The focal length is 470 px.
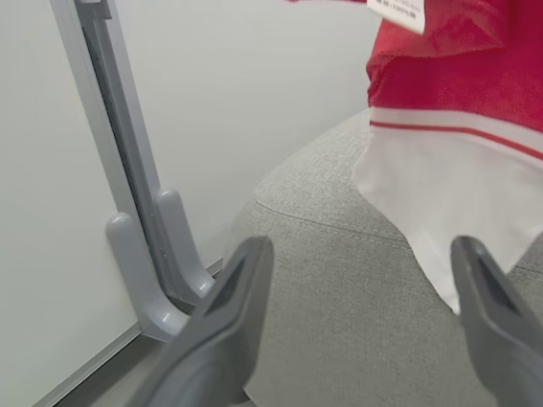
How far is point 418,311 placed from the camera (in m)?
0.315

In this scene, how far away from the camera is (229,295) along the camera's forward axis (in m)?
0.091

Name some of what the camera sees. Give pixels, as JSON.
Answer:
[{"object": "red garment", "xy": [490, 31]}]

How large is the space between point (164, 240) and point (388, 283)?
18.71 inches

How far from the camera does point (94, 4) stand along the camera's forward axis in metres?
0.596

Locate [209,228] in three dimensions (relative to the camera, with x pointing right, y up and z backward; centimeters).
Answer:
(-9.7, -4.1, -81.1)

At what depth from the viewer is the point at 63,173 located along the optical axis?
60.1 cm

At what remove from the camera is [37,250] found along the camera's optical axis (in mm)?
591

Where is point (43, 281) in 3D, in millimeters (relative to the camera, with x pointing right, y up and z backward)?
(-257, -90, -602)

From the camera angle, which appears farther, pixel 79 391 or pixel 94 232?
pixel 79 391

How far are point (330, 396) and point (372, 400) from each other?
0.046m

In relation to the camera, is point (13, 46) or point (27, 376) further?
point (27, 376)

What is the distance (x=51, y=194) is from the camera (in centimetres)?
59.4

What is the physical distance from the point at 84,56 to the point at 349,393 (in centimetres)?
47.9

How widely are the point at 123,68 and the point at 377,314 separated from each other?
18.39 inches

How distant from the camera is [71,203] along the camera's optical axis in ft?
2.015

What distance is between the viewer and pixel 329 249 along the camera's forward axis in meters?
0.365

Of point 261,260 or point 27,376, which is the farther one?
point 27,376
